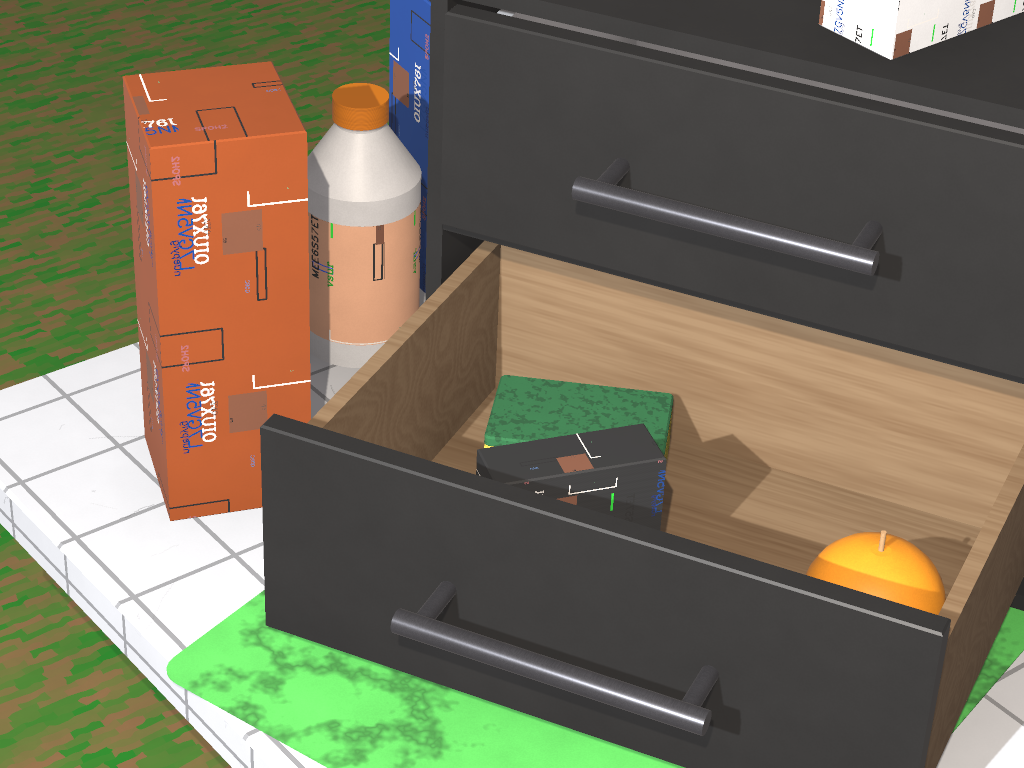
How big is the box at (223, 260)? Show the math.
Physical span ≈ 22.2 cm
Edges: (212, 67), (239, 510)
Span in the image = sqrt((239 - 212)^2 + (510 - 67)^2) = 444 px
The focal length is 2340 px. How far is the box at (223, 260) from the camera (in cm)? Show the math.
Depth = focal length * physical span / span in the image = 2340 * 22.2 / 444 = 117.0 cm
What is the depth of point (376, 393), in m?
1.106
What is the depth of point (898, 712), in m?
0.948
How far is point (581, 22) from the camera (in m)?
1.073
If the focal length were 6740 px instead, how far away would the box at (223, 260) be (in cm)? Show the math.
Depth = focal length * physical span / span in the image = 6740 * 22.2 / 444 = 337.0 cm
